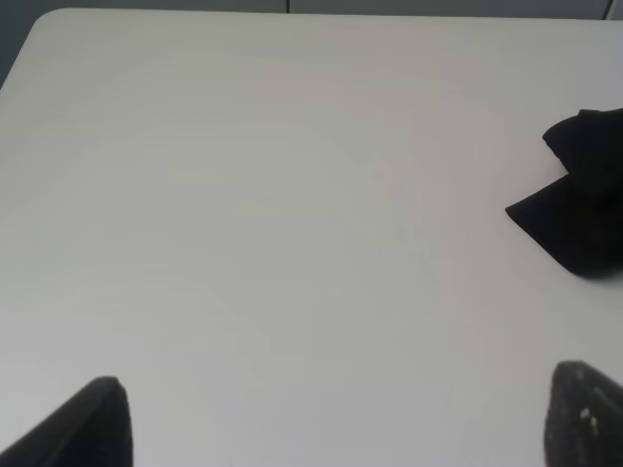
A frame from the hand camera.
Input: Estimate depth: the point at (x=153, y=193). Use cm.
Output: Roughly 52.3 centimeters
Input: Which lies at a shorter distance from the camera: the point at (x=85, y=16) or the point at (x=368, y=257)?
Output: The point at (x=368, y=257)
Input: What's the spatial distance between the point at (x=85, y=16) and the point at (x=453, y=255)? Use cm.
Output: Roughly 46.6 centimeters
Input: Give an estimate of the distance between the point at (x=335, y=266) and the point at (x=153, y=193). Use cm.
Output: Roughly 16.3 centimeters
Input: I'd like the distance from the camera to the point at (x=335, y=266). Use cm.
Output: Roughly 47.9 centimeters
